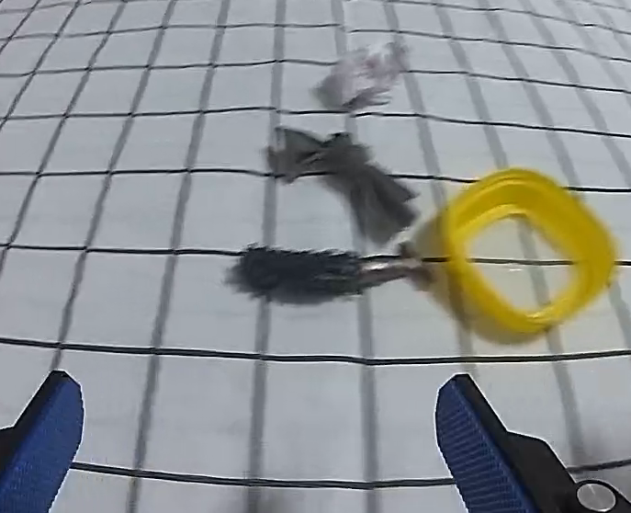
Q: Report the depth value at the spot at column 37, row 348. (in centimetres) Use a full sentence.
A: From the lens, the spot at column 37, row 348 is about 19.5 centimetres away.
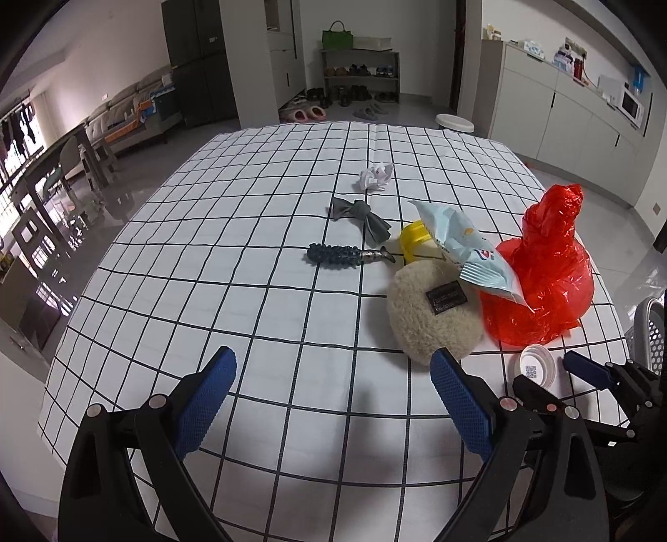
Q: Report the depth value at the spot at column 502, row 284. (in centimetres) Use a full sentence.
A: From the lens, the spot at column 502, row 284 is about 12.7 centimetres away.
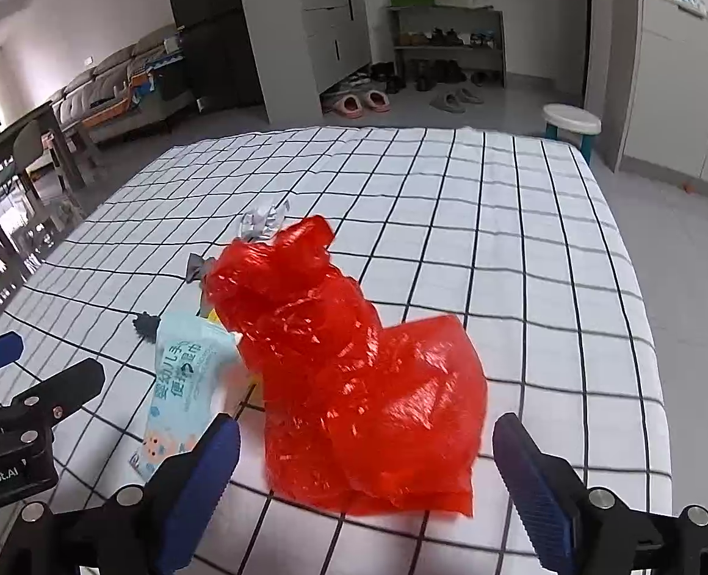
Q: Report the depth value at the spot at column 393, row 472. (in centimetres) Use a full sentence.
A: From the lens, the spot at column 393, row 472 is about 12.6 centimetres away.
